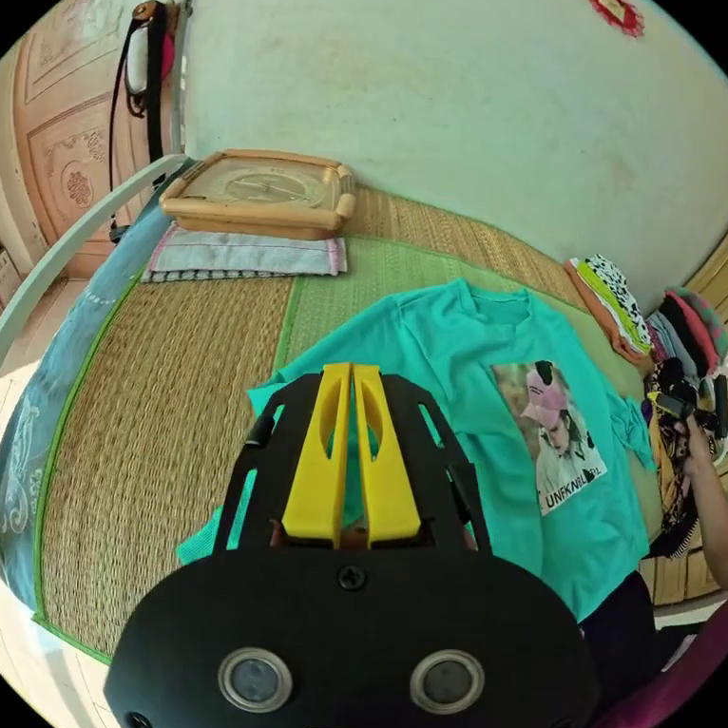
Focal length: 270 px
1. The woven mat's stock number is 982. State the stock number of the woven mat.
Number 982
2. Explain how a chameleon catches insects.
A chameleon shoots out its long, sticky tongue to grab insects.
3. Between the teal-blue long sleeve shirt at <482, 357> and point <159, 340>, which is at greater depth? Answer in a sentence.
Depth comparison of the teal-blue long sleeve shirt at <482, 357> and point <159, 340>: the farther is the teal-blue long sleeve shirt at <482, 357>.
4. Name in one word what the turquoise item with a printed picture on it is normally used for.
Wearing
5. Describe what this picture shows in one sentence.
A gripper with yellow fingers is held over a turquoise shirt spread on a woven mat, with piles of folded clothes to the right and a wood-framed object resting on a folded cloth near the wall.
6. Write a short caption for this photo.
A turquoise shirt lies on a woven mat in front of a gripper with yellow fingers.
